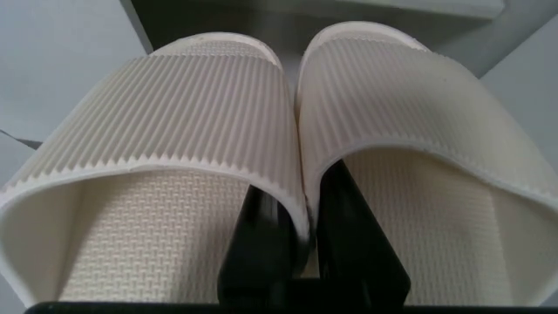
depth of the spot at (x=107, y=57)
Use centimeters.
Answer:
The spot at (x=107, y=57) sits about 20.3 centimeters away.
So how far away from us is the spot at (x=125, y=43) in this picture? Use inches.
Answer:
It's roughly 7.6 inches from the lens.
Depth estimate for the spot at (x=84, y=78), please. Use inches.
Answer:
The spot at (x=84, y=78) sits about 9.0 inches away.
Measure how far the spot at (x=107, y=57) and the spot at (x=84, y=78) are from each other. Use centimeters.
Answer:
The distance is about 4.5 centimeters.
